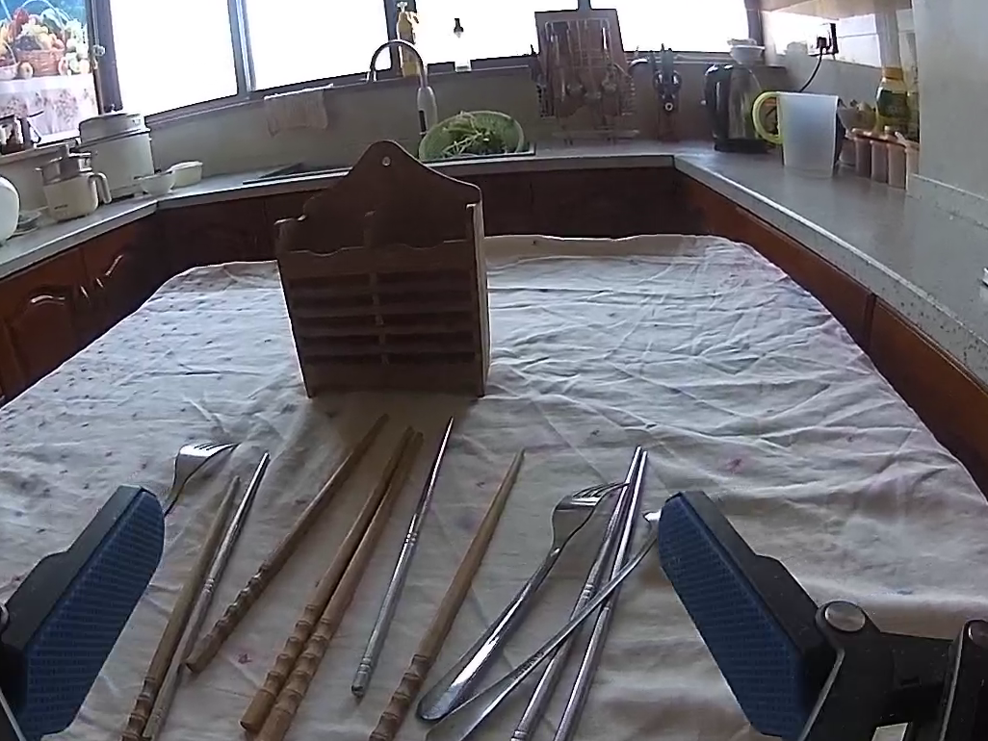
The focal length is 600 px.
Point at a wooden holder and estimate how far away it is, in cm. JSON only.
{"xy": [384, 291], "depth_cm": 42.5}
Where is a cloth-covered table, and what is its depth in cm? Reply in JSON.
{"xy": [732, 353], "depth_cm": 43.3}
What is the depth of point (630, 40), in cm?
185.1
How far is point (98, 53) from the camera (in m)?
2.19
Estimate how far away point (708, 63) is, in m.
1.74
